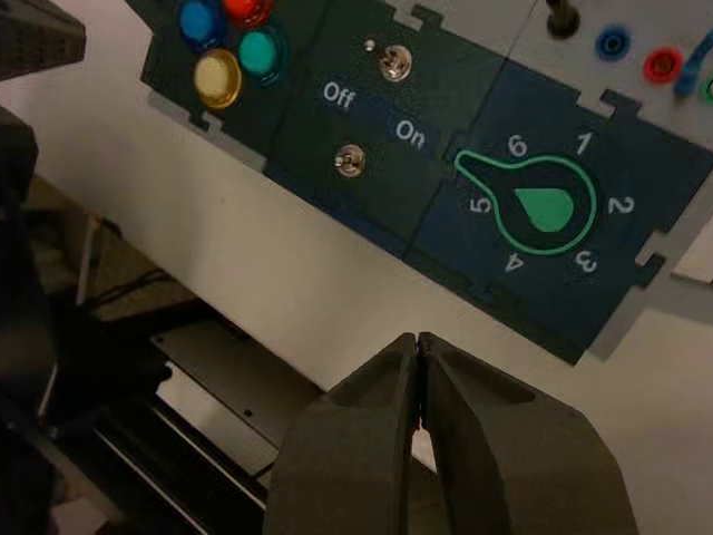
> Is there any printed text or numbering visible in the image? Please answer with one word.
Yes
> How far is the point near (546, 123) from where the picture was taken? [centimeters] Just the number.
20.8
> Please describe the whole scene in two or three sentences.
A panel made of interlocking dark tiles, bordered by lighter pieces, lies on a pale surface and carries coloured buttons, metal toggle switches, a green rotary dial and several coloured sockets. Dark gripper fingers extend into view from the bottom edge. Dark equipment and a cable can be seen in the dim area at the lower left.
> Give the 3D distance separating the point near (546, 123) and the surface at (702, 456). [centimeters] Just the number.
22.7
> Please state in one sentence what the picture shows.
The picture shows a close view of a dark control panel with coloured buttons, toggle switches and a numbered rotary dial on a pale surface, with dark gripper fingers at the bottom edge.
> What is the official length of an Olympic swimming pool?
An Olympic swimming pool is 50 metres long.
